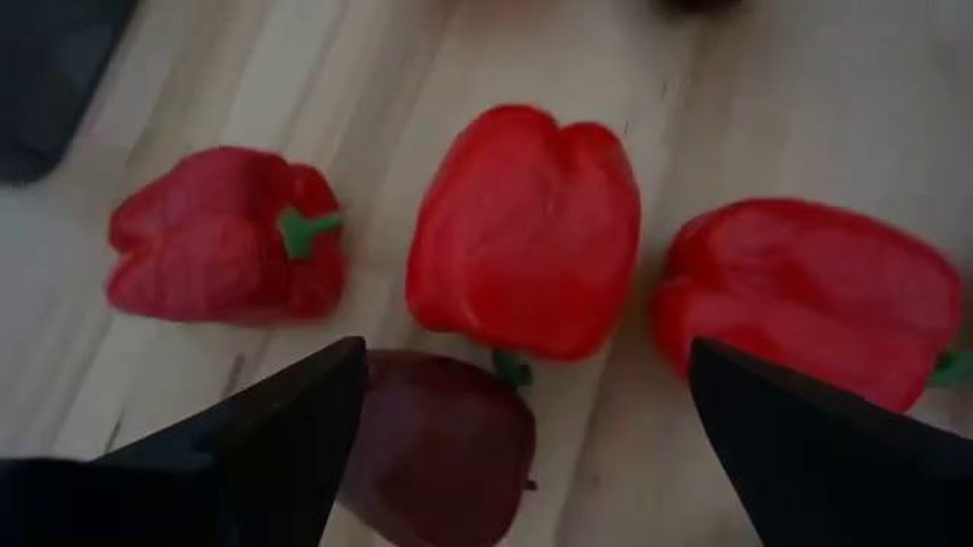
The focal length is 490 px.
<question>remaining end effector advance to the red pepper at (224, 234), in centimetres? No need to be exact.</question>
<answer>roughly 6cm</answer>
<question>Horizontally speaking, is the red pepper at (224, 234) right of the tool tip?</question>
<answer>no</answer>
